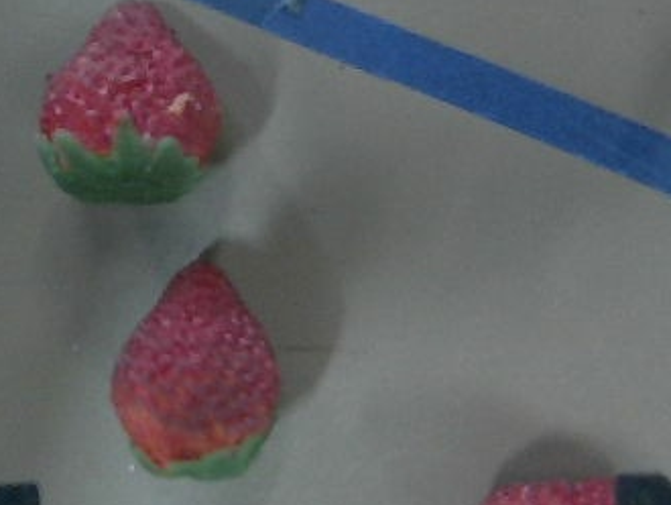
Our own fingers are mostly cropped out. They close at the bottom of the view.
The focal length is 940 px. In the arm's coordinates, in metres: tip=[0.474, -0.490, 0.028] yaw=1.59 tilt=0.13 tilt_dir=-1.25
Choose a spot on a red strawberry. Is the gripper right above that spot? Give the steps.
Red strawberry: pixel (196, 377)
Going straight down, the gripper lands at: (332, 424)
Offset right in the image ≈ -0.023 m
Offset up in the image ≈ 0.018 m
Image right, in the arm's axes = (cos(yaw), sin(yaw)) = (cos(1.59), sin(1.59)) = (-0.019, 1.000)
Image up, in the arm's axes = (-sin(yaw), cos(yaw)) = (-1.000, -0.019)
Move = offset right × image right + offset up × image up = -0.023 × (-0.019, 1.000) + 0.018 × (-1.000, -0.019) = (-0.018, -0.023) m
Target = tip + move = (0.474, -0.490) + (-0.018, -0.023) = (0.456, -0.513) m
Distance to move = √((-0.018)² + (-0.023)²) = 0.029 m
Lined up (within 0.02 m)? 0.029 ≥ 0.02, so no
